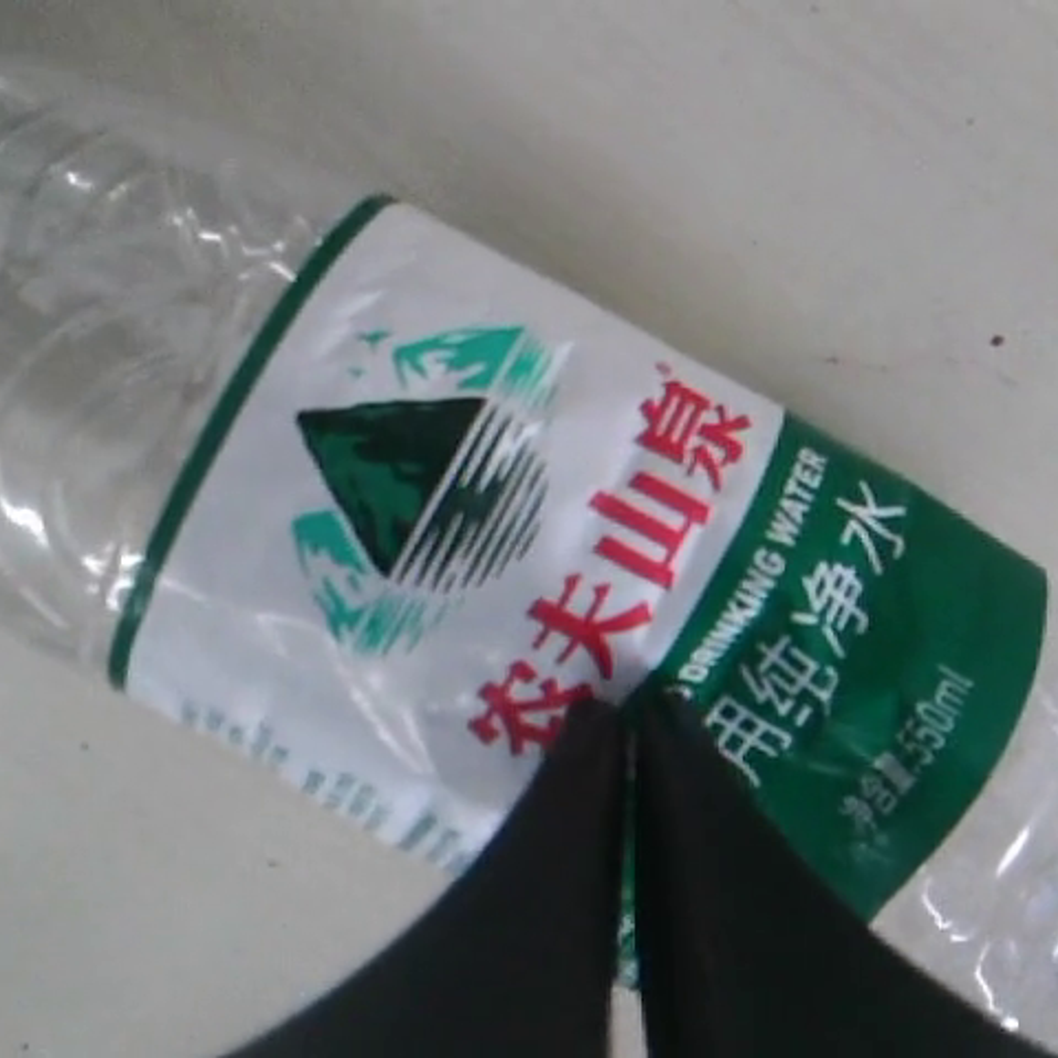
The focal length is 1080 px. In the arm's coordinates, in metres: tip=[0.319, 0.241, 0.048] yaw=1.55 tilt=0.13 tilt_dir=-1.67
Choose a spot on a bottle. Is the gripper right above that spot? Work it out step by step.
Bottle: at (448, 505)
Going straight down, the gripper lands at: (679, 582)
Offset right in the picture ≈ -0.023 m
Offset up in the picture ≈ 0.029 m
Picture right, in the arm's axes = (cos(yaw), sin(yaw)) = (cos(1.55), sin(1.55)) = (0.021, 1.000)
Picture up, in the arm's axes = (-sin(yaw), cos(yaw)) = (-1.000, 0.021)
Move = offset right * picture right + offset up * picture up = -0.023 * (0.021, 1.000) + 0.029 * (-1.000, 0.021) = (-0.029, -0.022) m
New position = tip + move = (0.319, 0.241) + (-0.029, -0.022) = (0.290, 0.219) m
Length of the move = sqrt((-0.029)^2 + (-0.022)^2) = 0.036 m
Lined up (within 0.02 m)? 0.036 >= 0.02, so no
